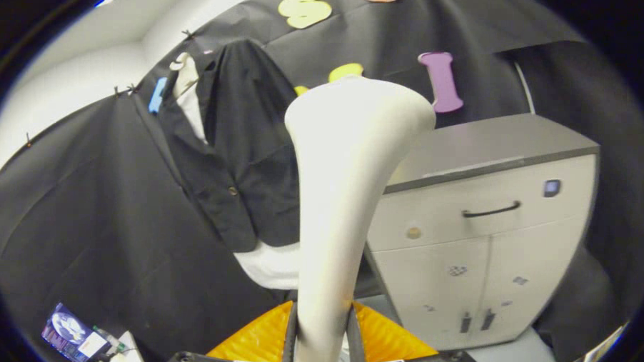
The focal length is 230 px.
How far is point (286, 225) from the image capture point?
479mm

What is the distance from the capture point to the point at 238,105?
1.457 feet

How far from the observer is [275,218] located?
478 millimetres

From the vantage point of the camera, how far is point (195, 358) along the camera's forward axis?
0.05 metres

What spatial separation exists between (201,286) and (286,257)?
969mm

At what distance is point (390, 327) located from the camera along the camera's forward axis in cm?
8.8

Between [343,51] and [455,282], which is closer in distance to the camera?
[455,282]

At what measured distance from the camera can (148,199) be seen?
0.98 m

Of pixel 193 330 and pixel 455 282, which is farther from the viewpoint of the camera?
pixel 193 330

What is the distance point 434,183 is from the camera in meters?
0.32

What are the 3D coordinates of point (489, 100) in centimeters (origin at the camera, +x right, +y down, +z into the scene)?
(60.0, -37.1, 61.9)

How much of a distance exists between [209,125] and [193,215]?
3.046 ft

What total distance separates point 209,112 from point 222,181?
19.3 cm

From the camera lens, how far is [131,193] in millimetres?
896

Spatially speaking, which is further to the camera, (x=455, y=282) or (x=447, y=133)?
(x=447, y=133)

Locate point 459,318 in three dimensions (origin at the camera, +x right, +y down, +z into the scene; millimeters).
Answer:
(383, 412, 432)

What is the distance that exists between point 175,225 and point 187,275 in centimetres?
34.1

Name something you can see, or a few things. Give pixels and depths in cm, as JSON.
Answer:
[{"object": "black button-front shirt", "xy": [243, 158], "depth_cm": 47.1}, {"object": "dark handle", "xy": [492, 211], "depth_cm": 29.4}]
